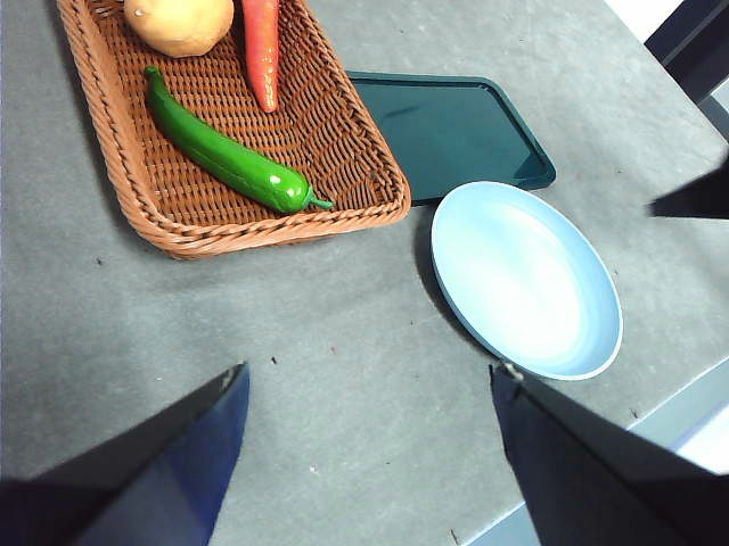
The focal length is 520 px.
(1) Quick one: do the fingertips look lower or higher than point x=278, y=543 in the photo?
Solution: higher
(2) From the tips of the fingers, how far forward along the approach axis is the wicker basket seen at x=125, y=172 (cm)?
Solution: 17.3 cm
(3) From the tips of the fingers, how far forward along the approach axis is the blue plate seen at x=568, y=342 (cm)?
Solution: 29.5 cm
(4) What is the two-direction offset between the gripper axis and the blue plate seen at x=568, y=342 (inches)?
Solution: right: 6.8 in / down: 5.8 in
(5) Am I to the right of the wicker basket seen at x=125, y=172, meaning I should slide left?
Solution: yes
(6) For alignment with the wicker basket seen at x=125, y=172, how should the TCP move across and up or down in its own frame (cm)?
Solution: left: 13.6 cm / up: 2.4 cm
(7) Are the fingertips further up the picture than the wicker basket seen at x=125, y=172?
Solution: no
